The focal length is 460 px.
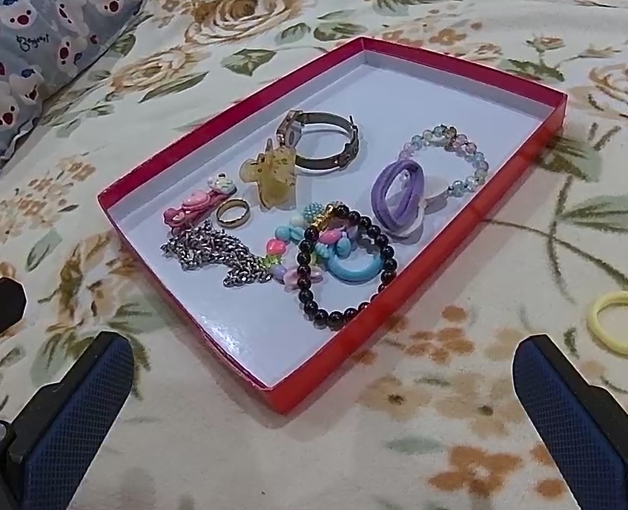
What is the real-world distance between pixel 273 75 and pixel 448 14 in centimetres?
20.8

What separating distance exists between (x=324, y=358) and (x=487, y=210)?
0.13 m

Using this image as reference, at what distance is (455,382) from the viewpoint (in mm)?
188

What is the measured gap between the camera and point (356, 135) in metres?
0.32

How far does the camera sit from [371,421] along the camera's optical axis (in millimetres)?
186

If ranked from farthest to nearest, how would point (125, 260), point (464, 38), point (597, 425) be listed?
point (464, 38)
point (125, 260)
point (597, 425)

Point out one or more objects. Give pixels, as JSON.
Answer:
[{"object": "yellow ring", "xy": [624, 322]}]

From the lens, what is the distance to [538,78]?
33.3 centimetres

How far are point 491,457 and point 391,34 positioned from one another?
43.5 cm

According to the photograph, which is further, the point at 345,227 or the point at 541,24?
the point at 541,24

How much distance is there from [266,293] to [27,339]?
189 mm

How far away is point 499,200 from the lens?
26.2 cm

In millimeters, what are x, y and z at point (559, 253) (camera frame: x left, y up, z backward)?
(-132, -2, -221)

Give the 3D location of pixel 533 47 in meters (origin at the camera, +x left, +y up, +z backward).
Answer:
(-0.211, 0.193, -0.367)

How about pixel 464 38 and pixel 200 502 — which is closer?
pixel 200 502

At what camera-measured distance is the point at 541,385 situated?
93 millimetres

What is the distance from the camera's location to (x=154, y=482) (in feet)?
0.58

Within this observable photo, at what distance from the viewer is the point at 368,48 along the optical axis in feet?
1.33
